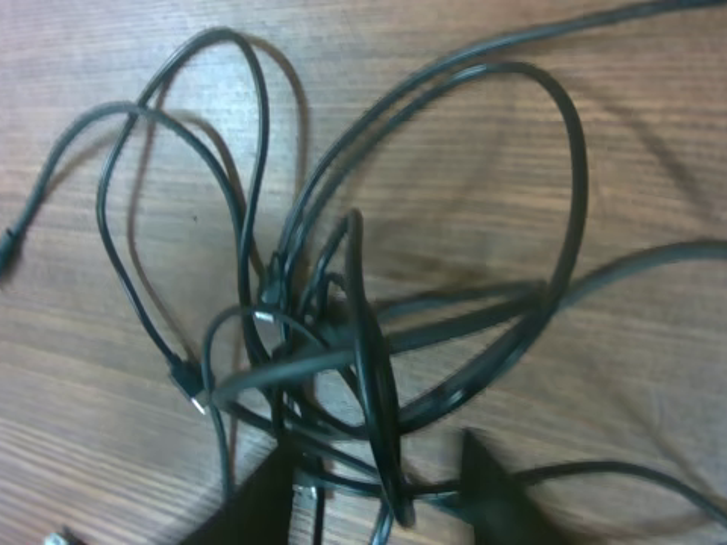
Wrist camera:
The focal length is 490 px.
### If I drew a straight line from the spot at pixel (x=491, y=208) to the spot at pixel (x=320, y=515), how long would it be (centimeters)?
14.0

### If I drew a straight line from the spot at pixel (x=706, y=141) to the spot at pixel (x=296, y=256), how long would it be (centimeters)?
13.2

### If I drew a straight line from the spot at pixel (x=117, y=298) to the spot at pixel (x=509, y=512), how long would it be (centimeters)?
21.0

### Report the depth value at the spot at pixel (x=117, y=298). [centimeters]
22.8

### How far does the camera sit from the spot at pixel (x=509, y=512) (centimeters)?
6.5

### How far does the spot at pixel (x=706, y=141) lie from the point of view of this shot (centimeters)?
12.7

